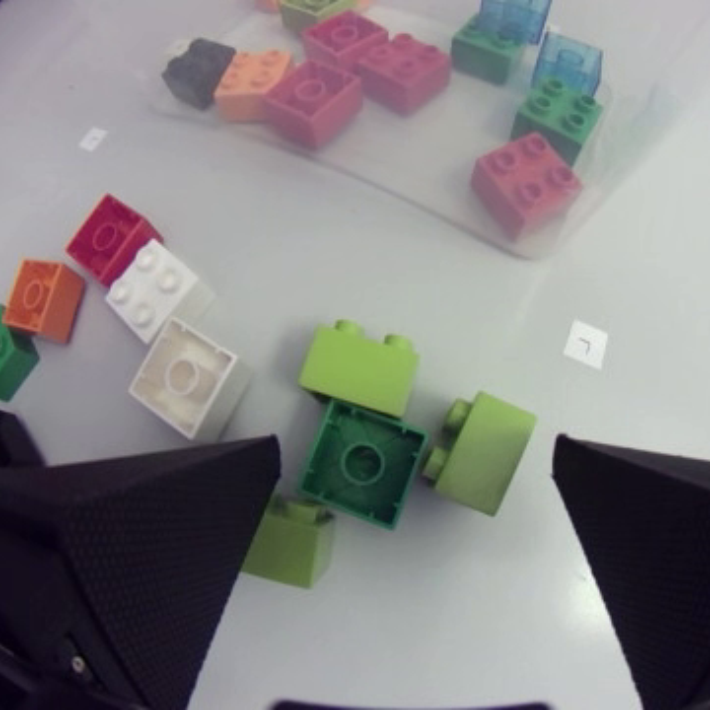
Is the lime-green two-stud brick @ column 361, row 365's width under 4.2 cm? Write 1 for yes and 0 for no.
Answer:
1
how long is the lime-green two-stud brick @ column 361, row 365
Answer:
In real life, the lime-green two-stud brick @ column 361, row 365 is about 3.1 cm long.
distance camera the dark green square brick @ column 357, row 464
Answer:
The distance between the lens and the dark green square brick @ column 357, row 464 is 13.2 cm.
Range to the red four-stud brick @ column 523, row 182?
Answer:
From where the picture was taken, the red four-stud brick @ column 523, row 182 is about 12.7 cm away.
